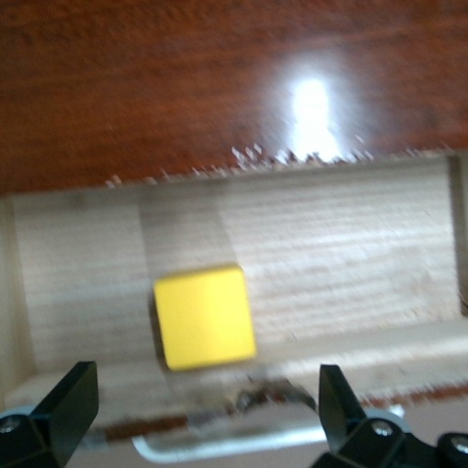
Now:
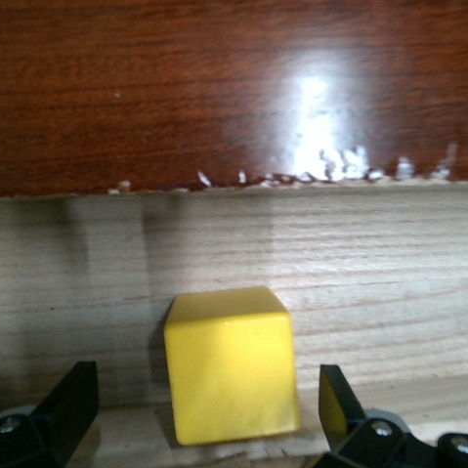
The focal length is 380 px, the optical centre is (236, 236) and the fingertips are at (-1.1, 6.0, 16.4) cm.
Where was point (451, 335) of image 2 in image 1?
[388, 293]
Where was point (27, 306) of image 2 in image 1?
[58, 286]
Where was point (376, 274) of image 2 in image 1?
[321, 247]
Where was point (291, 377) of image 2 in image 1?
[249, 316]
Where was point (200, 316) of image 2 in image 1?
[180, 276]
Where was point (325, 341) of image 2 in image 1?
[286, 302]
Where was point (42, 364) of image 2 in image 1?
[70, 330]
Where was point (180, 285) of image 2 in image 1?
[170, 264]
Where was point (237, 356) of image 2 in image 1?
[208, 303]
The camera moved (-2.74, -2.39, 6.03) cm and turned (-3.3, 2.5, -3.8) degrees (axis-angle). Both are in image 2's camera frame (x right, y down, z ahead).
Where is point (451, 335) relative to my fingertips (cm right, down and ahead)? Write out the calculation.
In image 1: (388, 293)
Lens distortion: small
Corrected for the turn = (388, 293) rotated by (3.3, -2.5, 3.8) degrees = (365, 279)
Parallax in x = 365 − 451 = -86 px
Pixels from centre = 365 − 236 = 129 px
Depth = (focal length × move right − pixels from centre × move ahead) ÷ parallax = (380 × (-2.74) − 129 × 6.03) ÷ (-86) = (-1041.2 − 777.87) ÷ (-86) = -1819.07 ÷ (-86) = 21.2 cm
Right of the camera = (x − centre x) × depth ÷ focal length = (451 − 236) × 21.2 ÷ 380 = 12.0 cm
Down from the camera = (y − centre y) × depth ÷ focal length = (335 − 236) × 21.2 ÷ 380 = 5.5 cm
From the fingertips = (right, down, depth) − fingertips = (12.0, 5.5, 21.2) − (-1.1, 6.0, 16.4) = (13.1, -0.5, 4.8) cm
Would the fingertips close on that exact spot? no
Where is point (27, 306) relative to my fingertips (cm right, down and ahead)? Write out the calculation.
In image 1: (58, 286)
Lens distortion: small
Corrected for the turn = (58, 286) rotated by (3.3, -2.5, 3.8) degrees = (36, 252)
Parallax in y = 252 − 306 = -54 px
Pixels from centre = 252 − 236 = 16 px
Depth = (focal length × move down − pixels from centre × move ahead) ÷ parallax = (380 × (-2.39) − 16 × 6.03) ÷ (-54) = (-908.2 − 96.48) ÷ (-54) = -1004.68 ÷ (-54) = 18.6 cm
Right of the camera ≈ -10.4 cm
Down from the camera ≈ 3.5 cm
From the fingertips = (right, down, depth) − fingertips = (-10.4, 3.5, 18.6) − (-1.1, 6.0, 16.4) = (-9.3, -2.5, 2.2) cm
Would the fingertips close on that exact spot? no
